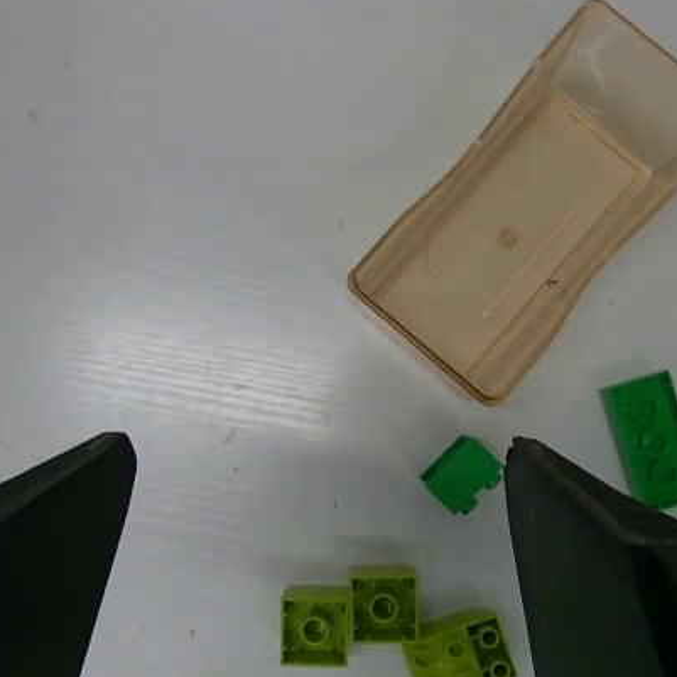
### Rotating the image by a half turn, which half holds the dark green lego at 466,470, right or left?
Left.

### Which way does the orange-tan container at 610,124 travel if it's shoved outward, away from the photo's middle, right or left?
Right.

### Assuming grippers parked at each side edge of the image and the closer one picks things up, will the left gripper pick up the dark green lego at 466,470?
No.

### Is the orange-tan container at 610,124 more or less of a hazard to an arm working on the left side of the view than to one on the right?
Less.

